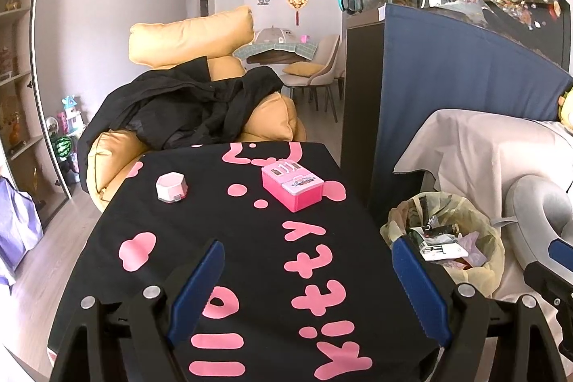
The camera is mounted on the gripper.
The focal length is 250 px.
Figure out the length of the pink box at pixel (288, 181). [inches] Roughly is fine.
5 in
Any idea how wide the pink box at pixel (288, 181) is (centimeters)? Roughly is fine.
8 cm
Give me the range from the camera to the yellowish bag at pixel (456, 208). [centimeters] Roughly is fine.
44 cm
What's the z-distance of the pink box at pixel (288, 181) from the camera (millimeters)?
448 mm
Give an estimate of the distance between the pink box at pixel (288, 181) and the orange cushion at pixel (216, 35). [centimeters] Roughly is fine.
94 cm
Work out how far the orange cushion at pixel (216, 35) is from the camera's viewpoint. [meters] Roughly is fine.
0.97 m
